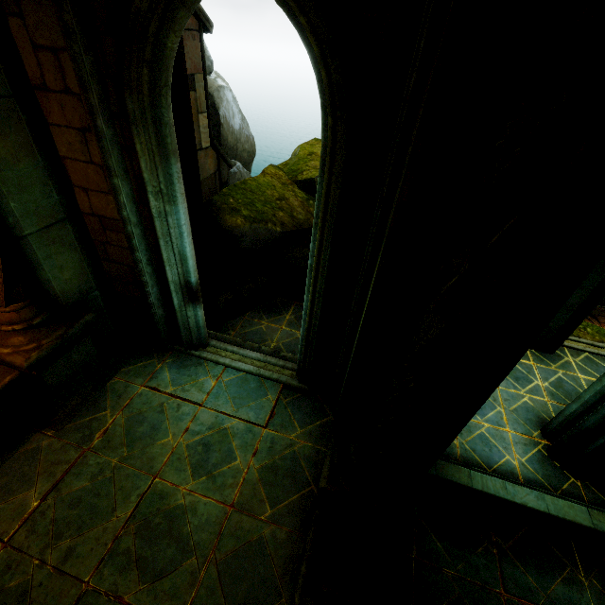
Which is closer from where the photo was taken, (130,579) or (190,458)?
(130,579)

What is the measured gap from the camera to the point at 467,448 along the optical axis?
5.22 m

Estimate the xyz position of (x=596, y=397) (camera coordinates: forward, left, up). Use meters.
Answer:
(4.64, -4.50, -1.46)

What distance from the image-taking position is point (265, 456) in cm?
434

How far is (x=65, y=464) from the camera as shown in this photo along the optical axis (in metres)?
4.00

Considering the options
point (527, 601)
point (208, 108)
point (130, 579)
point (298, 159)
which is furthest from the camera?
point (298, 159)

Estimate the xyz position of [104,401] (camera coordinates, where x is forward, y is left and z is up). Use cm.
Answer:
(478, 313, -156)

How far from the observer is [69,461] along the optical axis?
4031mm

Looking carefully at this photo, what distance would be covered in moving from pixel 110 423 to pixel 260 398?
7.36ft

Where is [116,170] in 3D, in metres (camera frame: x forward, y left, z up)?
(3.63, 2.23, 1.58)

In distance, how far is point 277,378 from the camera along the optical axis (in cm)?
529

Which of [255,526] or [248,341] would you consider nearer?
[255,526]

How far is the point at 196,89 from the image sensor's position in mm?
6281

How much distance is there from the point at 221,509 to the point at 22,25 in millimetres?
5616

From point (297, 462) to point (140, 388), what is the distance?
9.32 ft

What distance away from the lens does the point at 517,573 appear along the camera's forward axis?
4.13 m

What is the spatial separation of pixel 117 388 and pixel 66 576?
238 centimetres

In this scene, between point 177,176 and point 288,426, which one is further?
point 288,426

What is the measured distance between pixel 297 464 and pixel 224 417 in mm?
1331

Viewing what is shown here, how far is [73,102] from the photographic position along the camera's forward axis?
324 centimetres

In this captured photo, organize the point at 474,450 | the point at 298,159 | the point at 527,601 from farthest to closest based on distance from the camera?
1. the point at 298,159
2. the point at 474,450
3. the point at 527,601

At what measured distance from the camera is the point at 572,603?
12.9 feet

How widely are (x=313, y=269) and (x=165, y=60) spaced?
103 inches
